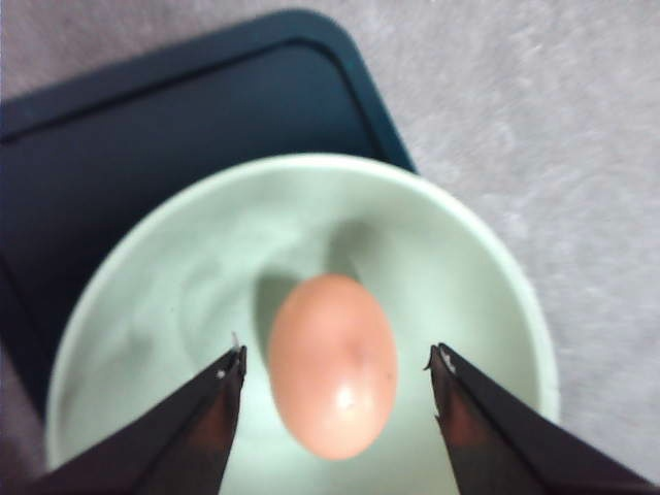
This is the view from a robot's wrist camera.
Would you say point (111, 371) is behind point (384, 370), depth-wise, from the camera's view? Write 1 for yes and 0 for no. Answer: 0
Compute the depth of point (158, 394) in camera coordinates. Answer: ~5.9 inches
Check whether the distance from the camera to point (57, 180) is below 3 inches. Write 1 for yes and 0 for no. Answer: 0
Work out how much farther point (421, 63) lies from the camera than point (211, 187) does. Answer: ~3.6 inches
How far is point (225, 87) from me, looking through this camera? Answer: ~7.5 inches
